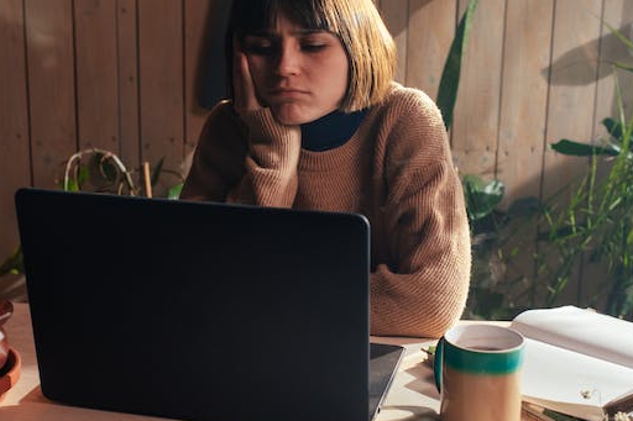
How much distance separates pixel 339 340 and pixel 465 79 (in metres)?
1.96

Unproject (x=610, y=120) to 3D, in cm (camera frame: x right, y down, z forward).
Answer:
(83, -26, 279)

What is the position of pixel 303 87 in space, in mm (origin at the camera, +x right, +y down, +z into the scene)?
(-20, -190, 1518)

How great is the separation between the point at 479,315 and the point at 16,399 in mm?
1720

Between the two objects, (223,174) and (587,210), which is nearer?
(223,174)

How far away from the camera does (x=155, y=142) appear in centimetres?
304

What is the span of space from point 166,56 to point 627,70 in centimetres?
137

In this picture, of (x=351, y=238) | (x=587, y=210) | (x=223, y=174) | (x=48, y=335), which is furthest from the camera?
(x=587, y=210)

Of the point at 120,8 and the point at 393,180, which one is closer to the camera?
the point at 393,180

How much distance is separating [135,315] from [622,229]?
5.68ft

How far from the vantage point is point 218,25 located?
2902mm

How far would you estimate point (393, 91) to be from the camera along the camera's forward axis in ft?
5.37

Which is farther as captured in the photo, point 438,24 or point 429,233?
point 438,24

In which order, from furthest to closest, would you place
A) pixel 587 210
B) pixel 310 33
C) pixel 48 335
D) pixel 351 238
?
1. pixel 587 210
2. pixel 310 33
3. pixel 48 335
4. pixel 351 238

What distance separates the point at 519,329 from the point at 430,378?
16cm

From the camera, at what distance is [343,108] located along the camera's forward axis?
1.58m

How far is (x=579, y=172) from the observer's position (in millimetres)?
2962

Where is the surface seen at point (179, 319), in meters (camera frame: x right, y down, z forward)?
(-0.15, 0.12, 1.12)

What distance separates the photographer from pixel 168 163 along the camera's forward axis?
305 centimetres

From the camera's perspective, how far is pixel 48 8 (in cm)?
299

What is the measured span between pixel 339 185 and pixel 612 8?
60.8 inches

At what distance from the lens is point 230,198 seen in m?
1.77

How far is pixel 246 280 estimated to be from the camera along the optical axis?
42.4 inches
